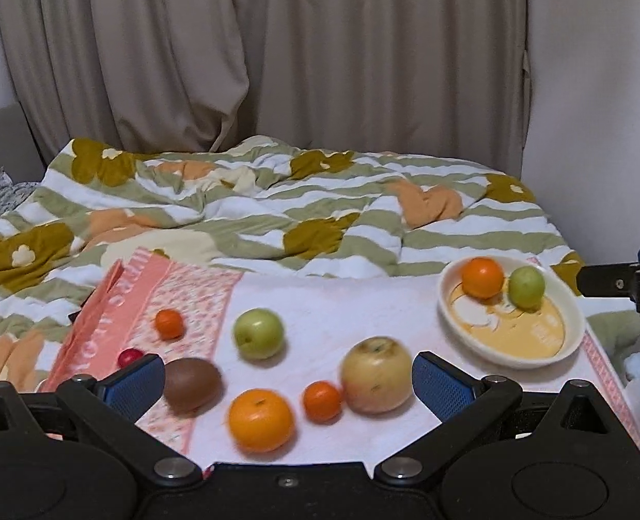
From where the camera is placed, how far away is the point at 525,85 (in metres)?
1.221

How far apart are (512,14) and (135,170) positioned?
4.830 ft

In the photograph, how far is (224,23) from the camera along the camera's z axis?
114.0 centimetres

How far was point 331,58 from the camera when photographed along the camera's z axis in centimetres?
132.8

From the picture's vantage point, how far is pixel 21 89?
118.2 centimetres

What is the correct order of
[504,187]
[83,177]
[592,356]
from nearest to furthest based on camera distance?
1. [592,356]
2. [83,177]
3. [504,187]

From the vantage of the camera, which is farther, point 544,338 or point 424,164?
point 424,164

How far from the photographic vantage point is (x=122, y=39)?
3.750 ft

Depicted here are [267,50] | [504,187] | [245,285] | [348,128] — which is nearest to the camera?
[245,285]

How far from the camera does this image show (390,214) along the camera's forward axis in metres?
0.953

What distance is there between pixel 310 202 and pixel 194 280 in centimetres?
59.8

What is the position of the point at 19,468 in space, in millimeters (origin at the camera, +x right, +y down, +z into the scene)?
(-53, 37, 46)

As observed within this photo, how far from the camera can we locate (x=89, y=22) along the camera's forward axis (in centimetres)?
111.8

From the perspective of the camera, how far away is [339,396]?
0.336m

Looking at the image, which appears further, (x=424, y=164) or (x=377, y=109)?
(x=377, y=109)

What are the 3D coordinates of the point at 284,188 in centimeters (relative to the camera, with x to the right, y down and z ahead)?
(-10.8, -22.2, 118.8)

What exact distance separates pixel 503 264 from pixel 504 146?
3.864 ft

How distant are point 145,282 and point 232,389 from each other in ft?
0.782

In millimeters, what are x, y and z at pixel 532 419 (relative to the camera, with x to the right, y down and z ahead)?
(59, 43, 87)

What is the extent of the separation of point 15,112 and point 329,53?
4.463 ft

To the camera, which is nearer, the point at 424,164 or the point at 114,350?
the point at 114,350

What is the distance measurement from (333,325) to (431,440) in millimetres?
376

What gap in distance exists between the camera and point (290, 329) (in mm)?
442
